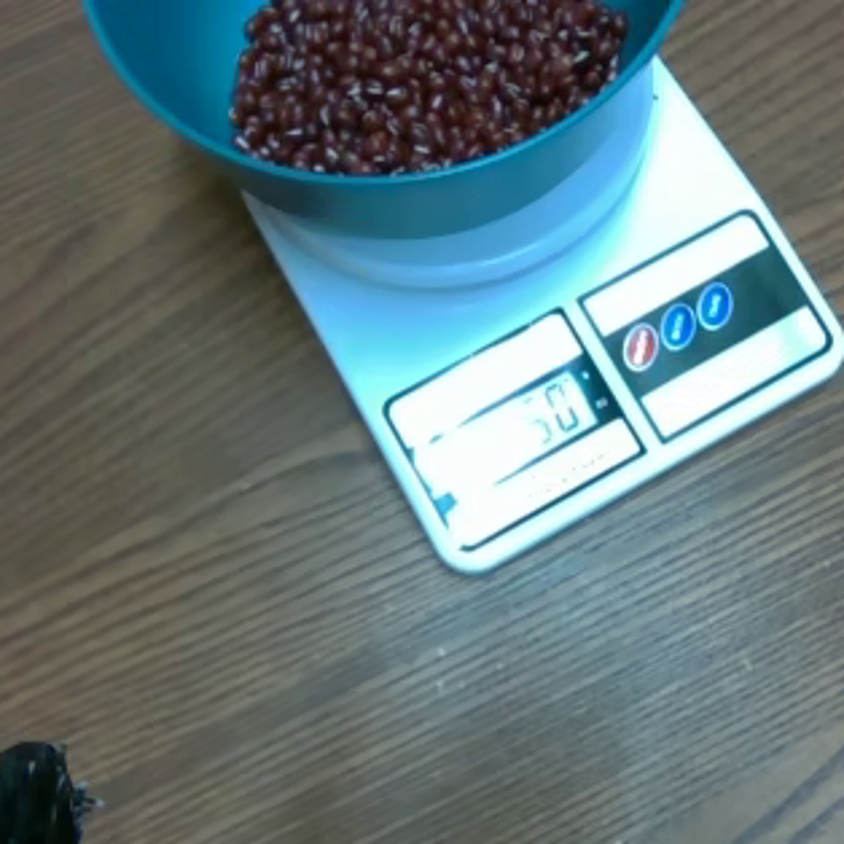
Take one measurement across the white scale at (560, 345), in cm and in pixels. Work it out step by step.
Physical size ≈ 15.2 cm
Opposite edges: (350, 395), (747, 178)
Size in pixels = sqrt((747 - 350)^2 + (395 - 178)^2) = 452 px
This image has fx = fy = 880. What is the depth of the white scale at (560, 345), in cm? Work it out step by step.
Depth = focal length * physical size / size in pixels = 880 * 15.2 / 452 = 29.6 cm
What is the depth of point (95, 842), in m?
0.272
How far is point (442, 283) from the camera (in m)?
0.278
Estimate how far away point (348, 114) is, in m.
0.269
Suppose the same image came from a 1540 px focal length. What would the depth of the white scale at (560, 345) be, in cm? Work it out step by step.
Depth = focal length * physical size / size in pixels = 1540 * 15.2 / 452 = 51.8 cm
